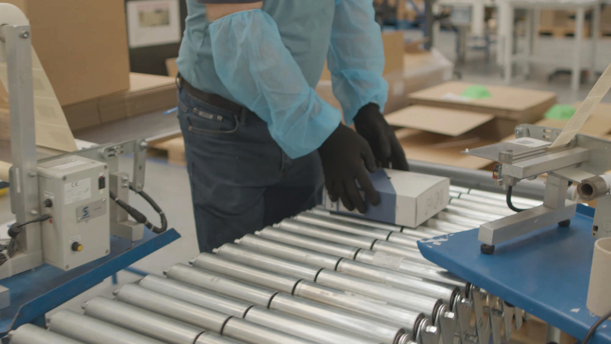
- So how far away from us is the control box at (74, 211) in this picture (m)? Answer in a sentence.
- The distance between the lens and the control box at (74, 211) is 1.60 metres.
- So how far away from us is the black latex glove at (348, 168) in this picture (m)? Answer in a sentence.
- The distance between the lens and the black latex glove at (348, 168) is 1.83 metres.
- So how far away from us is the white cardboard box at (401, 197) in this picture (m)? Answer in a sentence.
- The distance between the lens and the white cardboard box at (401, 197) is 1.79 metres.
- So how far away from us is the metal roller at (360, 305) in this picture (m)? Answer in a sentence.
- The distance between the lens and the metal roller at (360, 305) is 1.49 metres.
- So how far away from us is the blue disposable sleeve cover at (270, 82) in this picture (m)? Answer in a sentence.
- The distance between the lens and the blue disposable sleeve cover at (270, 82) is 1.73 metres.
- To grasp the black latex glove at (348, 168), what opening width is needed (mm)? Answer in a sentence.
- The black latex glove at (348, 168) is approximately 113 millimetres in width.
